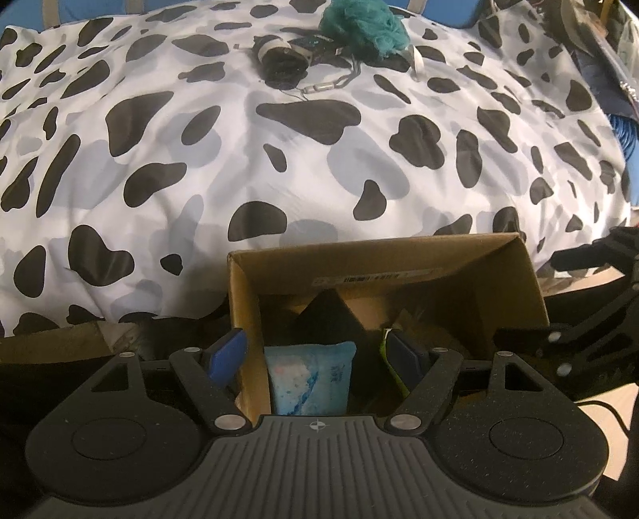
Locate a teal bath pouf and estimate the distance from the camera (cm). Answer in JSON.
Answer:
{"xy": [361, 26], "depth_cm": 29.3}

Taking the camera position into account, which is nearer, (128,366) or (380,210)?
(128,366)

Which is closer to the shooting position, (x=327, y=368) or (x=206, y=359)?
(x=206, y=359)

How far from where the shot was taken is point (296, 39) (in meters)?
0.314

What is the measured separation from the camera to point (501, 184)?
0.957 ft

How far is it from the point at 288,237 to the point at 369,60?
0.306 metres

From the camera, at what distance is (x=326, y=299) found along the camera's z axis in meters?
0.267

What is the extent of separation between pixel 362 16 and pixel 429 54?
16.6cm

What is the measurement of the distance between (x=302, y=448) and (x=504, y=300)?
27.8 centimetres

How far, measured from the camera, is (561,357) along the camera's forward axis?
0.353 feet

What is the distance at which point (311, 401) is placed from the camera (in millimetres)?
257

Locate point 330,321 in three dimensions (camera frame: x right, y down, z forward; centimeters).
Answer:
(1.2, 4.9, 26.3)

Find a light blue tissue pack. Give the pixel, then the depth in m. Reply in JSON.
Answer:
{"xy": [309, 377], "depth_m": 0.249}

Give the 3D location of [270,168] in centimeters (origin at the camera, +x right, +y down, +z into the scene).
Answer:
(-4.0, -8.4, 24.2)

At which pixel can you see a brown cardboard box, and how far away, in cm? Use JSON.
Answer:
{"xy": [515, 288], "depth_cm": 24.1}

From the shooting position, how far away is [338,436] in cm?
5.8

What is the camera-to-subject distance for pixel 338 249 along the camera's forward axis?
8.01 inches

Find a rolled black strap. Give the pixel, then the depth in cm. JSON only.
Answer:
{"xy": [279, 60], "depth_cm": 27.9}

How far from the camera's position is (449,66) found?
36.2 cm

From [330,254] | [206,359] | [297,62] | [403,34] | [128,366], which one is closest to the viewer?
[128,366]

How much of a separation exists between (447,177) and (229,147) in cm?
21.8
